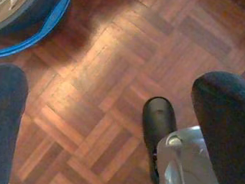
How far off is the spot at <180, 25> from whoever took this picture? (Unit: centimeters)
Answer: Roughly 65.9 centimeters from the viewpoint.
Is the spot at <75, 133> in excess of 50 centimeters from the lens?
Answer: yes
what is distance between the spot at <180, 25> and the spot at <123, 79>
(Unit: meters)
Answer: approx 0.174 meters
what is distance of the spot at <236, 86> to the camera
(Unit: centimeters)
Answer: 8.7 centimeters.
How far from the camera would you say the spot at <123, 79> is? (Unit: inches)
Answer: About 26.0 inches.
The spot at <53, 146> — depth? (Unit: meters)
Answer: The spot at <53, 146> sits about 0.663 meters away.
